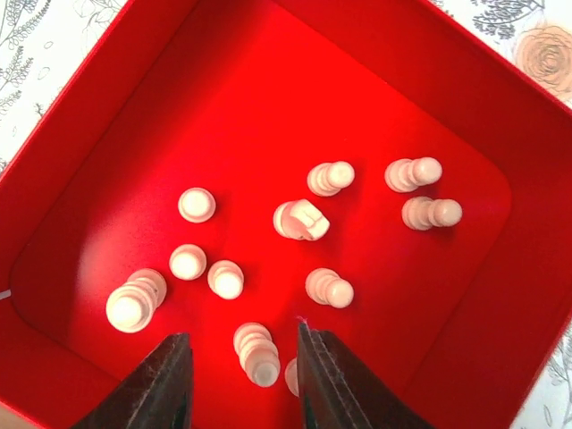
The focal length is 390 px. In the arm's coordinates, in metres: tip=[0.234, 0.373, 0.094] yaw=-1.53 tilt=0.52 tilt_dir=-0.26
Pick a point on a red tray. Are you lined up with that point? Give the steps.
Red tray: pixel (229, 93)
Where the gripper would land: (227, 301)
Error right in the image ~ 0.001 m
Error up in the image ~ 0.095 m
Image right, in the arm's axes = (cos(yaw), sin(yaw)) = (cos(-1.53), sin(-1.53)) = (0.041, -0.999)
Image up, in the arm's axes = (-sin(yaw), cos(yaw)) = (0.999, 0.041)
Move = error right * image right + error up * image up = 0.001 * (0.041, -0.999) + 0.095 * (0.999, 0.041) = (0.095, 0.003) m
Target = tip + move = (0.234, 0.373) + (0.095, 0.003) = (0.329, 0.376) m
Distance to move = sqrt(0.095**2 + 0.003**2) = 0.095 m
Lined up (within 0.02 m)? 0.095 >= 0.02, so no
